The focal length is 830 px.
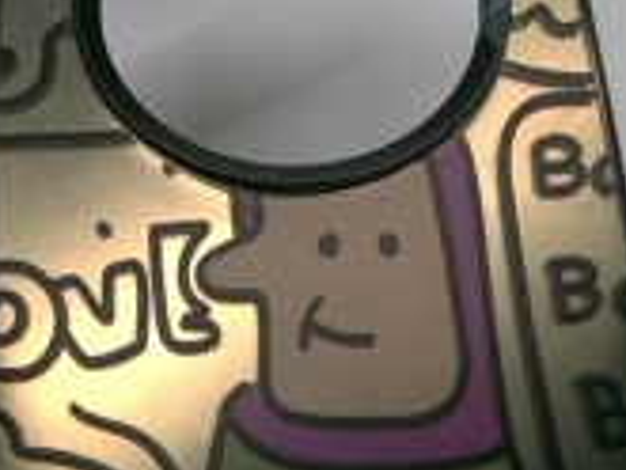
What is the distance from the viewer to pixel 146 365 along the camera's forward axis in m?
0.083

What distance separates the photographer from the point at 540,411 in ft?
0.280

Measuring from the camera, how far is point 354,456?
0.267 feet

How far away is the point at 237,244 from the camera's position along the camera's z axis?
87 millimetres

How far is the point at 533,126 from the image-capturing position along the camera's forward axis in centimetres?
9.4

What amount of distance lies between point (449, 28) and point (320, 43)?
0.093 feet

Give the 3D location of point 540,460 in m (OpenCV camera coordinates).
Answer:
(0.022, 0.022, 0.084)

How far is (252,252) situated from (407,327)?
1.8cm

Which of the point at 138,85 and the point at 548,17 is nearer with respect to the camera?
the point at 548,17

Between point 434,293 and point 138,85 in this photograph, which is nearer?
point 434,293

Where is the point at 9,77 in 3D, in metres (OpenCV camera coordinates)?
(-0.035, -0.018, 0.092)

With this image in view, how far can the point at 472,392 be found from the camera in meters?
0.084

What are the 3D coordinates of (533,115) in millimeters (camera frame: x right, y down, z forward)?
(24, -13, 95)

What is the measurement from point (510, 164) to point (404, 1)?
101 mm

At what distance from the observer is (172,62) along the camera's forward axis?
0.560ft

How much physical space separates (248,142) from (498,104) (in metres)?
0.077

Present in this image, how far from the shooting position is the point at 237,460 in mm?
80

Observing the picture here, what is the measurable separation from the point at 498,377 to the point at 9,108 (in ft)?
0.198

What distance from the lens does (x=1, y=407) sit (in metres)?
0.082
